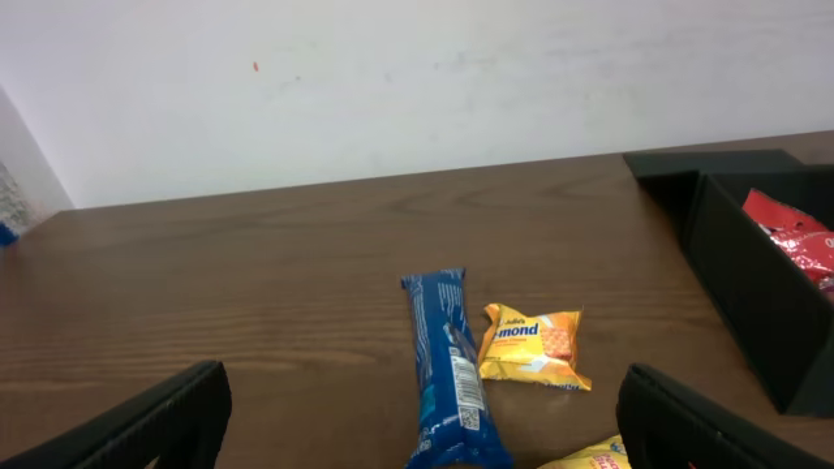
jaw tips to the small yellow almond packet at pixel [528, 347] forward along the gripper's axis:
0.15 m
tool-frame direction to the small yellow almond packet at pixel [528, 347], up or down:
down
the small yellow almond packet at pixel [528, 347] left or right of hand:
right
